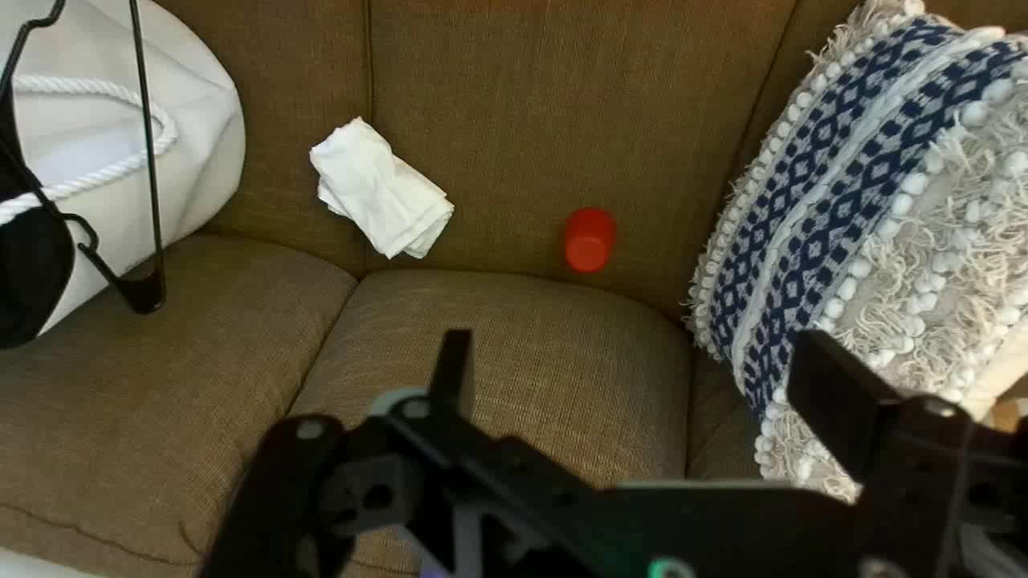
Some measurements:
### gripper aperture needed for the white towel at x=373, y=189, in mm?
113 millimeters

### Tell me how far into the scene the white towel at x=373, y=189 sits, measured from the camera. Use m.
0.840 meters

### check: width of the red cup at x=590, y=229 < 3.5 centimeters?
no

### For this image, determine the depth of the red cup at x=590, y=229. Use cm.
79.3 centimeters

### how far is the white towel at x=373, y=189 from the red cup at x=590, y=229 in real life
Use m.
0.314 meters

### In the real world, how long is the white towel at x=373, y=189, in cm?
21.1 centimeters

